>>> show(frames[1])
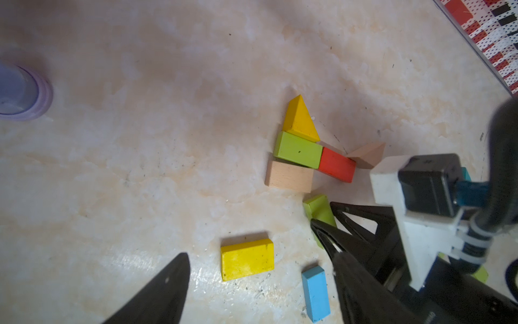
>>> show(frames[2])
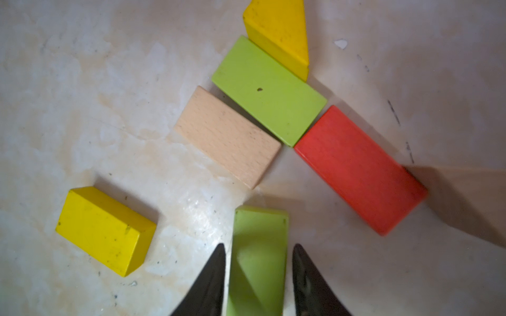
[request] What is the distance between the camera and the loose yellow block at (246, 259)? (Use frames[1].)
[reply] approx. 8.0 inches
